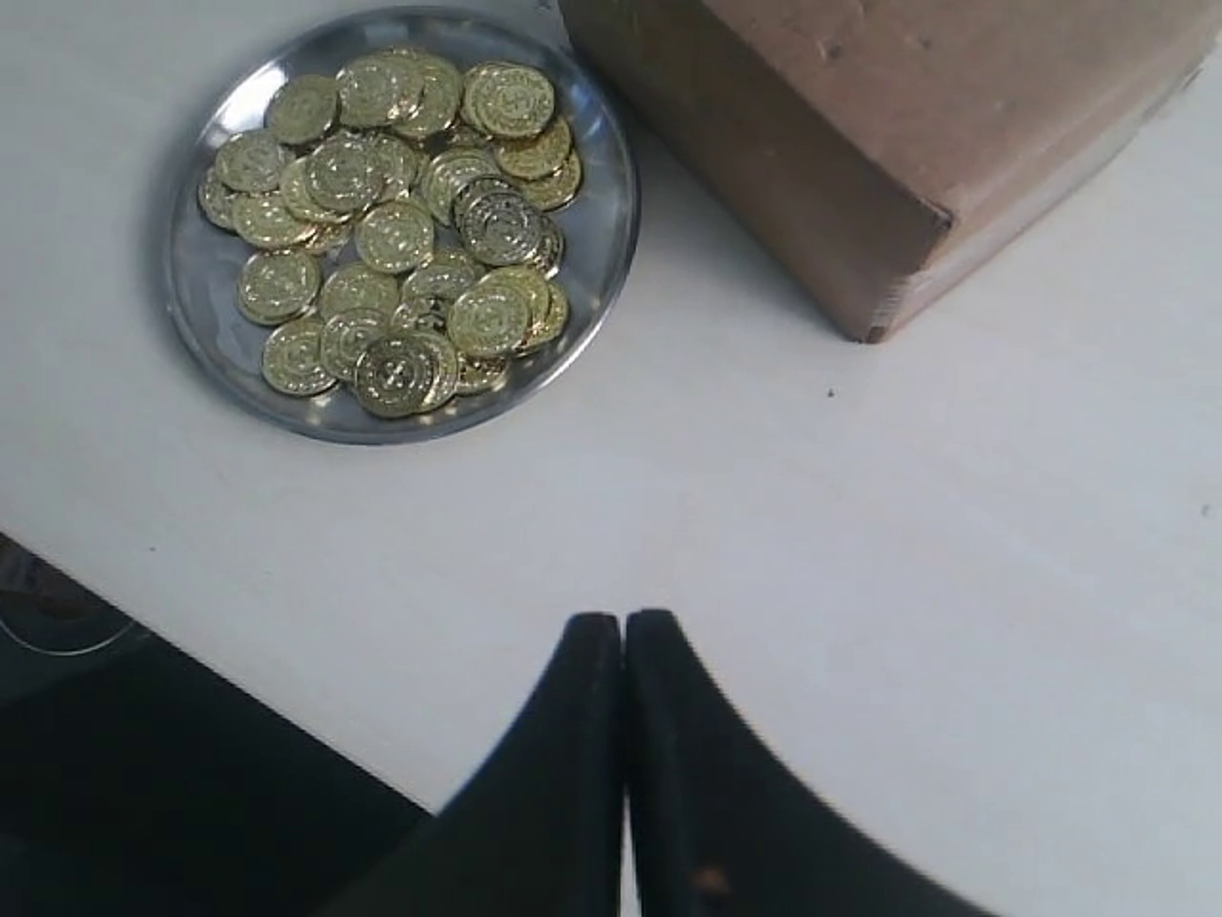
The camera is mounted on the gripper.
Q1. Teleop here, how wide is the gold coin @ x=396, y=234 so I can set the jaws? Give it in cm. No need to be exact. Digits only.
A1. 3

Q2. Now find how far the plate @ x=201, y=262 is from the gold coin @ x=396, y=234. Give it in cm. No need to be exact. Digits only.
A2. 8

